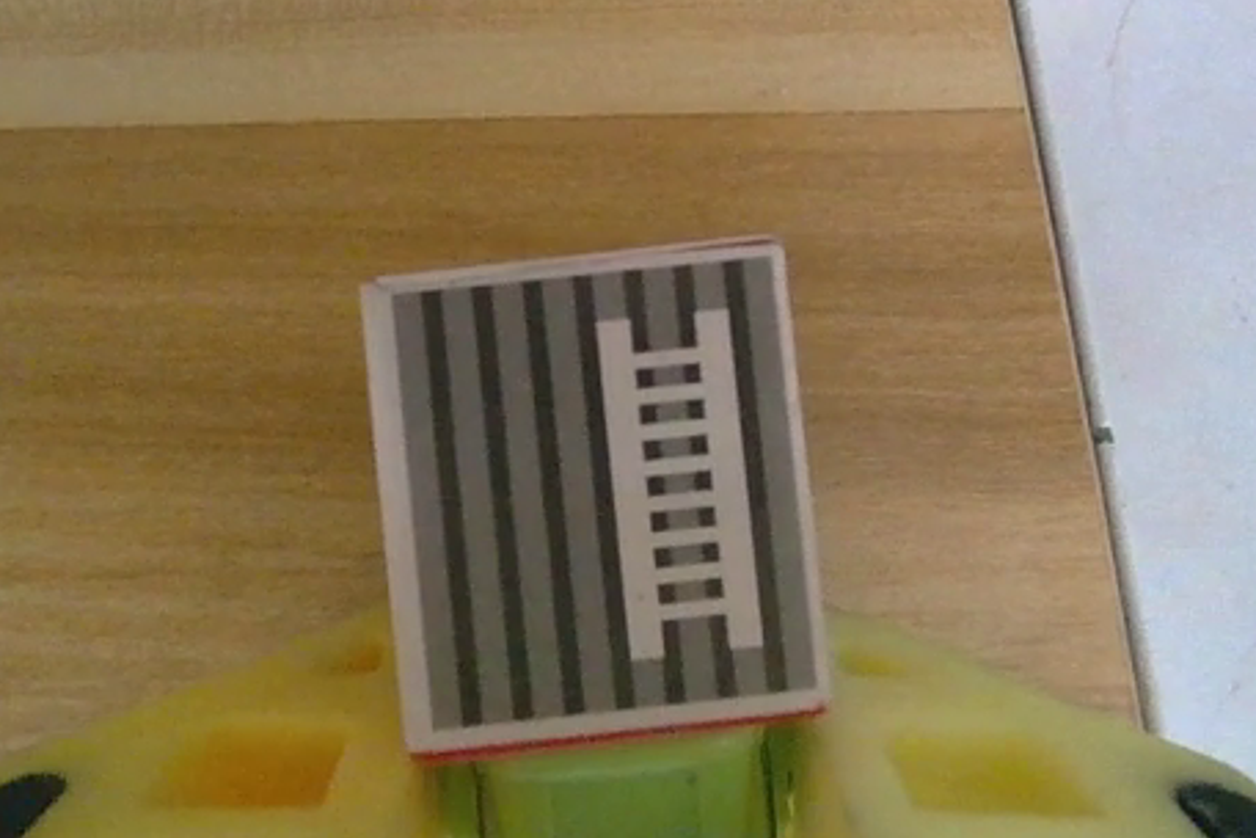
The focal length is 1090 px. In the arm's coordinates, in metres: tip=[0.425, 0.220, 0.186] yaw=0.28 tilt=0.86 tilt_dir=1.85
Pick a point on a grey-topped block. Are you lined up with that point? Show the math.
Grey-topped block: pixel (596, 492)
Spot straight below the gripper: (619, 663)
Offset right in the image ≈ -0.002 m
Offset up in the image ≈ 0.008 m
Image right, in the arm's axes = (cos(yaw), sin(yaw)) = (cos(0.28), sin(0.28)) = (0.961, 0.276)
Image up, in the arm's axes = (-sin(yaw), cos(yaw)) = (-0.276, 0.961)
Move = offset right × image right + offset up × image up = -0.002 × (0.961, 0.276) + 0.008 × (-0.276, 0.961) = (-0.004, 0.007) m
Goal = tip + move = (0.425, 0.220) + (-0.004, 0.007) = (0.421, 0.227) m
Length of the move = √((-0.004)² + 0.007²) = 0.008 m
Lined up (within 0.02 m)? 0.008 < 0.02, so yes
